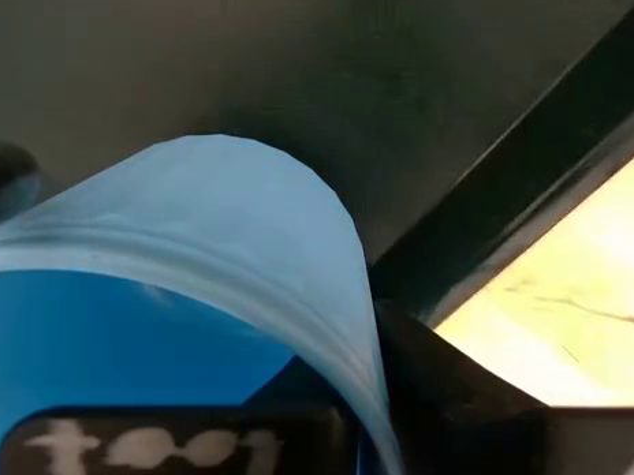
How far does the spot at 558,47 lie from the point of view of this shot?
0.110 m.
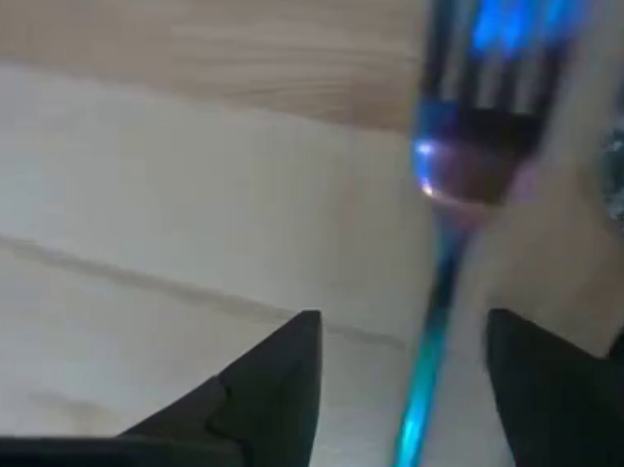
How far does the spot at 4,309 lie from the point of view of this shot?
0.148 m.
